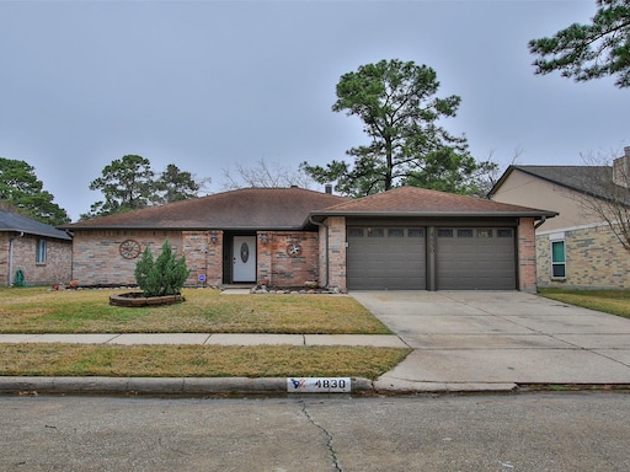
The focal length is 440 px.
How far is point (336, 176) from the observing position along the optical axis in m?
26.4

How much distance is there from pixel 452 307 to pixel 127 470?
30.2 feet

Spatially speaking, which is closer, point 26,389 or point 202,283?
point 26,389

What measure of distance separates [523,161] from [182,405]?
33.7m

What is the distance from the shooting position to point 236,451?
309 centimetres

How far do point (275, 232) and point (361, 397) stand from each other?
12.2 metres

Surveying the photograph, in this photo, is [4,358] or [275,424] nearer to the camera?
[275,424]

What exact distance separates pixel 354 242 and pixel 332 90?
50.1 feet

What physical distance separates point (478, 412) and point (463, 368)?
60.1 inches

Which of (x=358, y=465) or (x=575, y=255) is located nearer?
(x=358, y=465)

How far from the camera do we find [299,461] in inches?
116

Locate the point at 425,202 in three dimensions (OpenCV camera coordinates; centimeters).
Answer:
(370, -114, 1521)

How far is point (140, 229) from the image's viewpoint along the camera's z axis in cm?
1648

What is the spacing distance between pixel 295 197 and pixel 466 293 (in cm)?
967

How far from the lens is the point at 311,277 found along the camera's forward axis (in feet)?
54.6

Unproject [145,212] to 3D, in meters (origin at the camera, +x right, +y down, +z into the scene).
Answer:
(-7.11, -1.01, 18.24)

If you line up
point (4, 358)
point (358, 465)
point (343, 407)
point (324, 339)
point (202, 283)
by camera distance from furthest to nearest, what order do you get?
point (202, 283) → point (324, 339) → point (4, 358) → point (343, 407) → point (358, 465)

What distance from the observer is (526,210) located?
47.2 ft

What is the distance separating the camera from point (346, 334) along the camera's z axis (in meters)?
7.45

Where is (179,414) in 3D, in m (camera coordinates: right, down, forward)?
(-1.22, 1.61, 3.92)

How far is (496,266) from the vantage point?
48.1ft

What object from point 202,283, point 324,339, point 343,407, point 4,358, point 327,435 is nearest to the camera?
point 327,435

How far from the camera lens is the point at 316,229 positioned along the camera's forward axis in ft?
55.4
